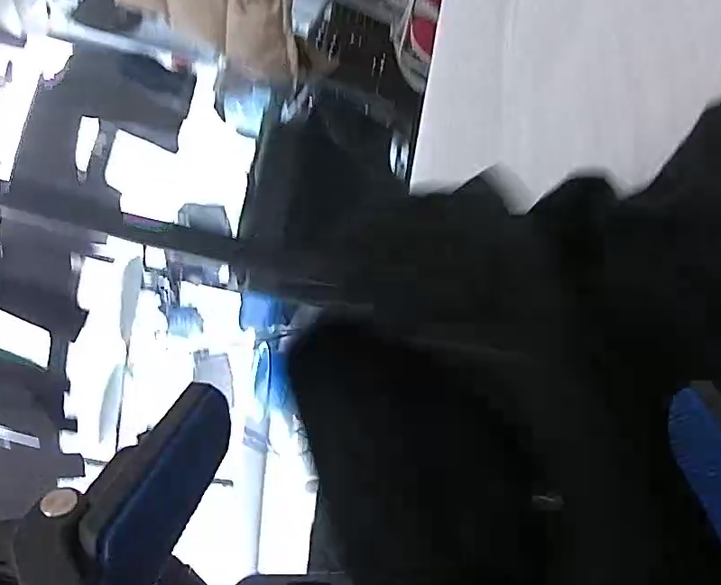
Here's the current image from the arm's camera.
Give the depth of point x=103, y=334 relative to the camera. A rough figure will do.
228 cm

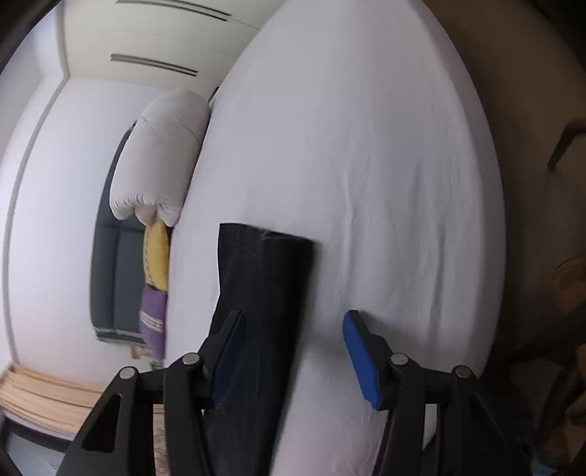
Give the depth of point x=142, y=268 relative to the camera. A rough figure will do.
176 cm

